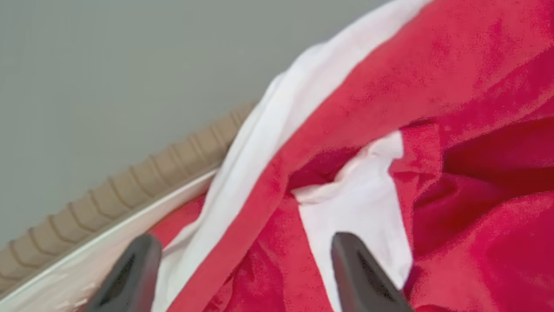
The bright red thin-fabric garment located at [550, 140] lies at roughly 163 millimeters from the camera.
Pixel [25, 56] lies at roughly 300 millimeters from the camera.
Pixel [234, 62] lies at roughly 304 millimeters from the camera.
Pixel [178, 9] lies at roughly 310 millimeters from the camera.
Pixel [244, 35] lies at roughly 308 millimeters from the camera.
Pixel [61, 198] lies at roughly 281 millimeters from the camera.
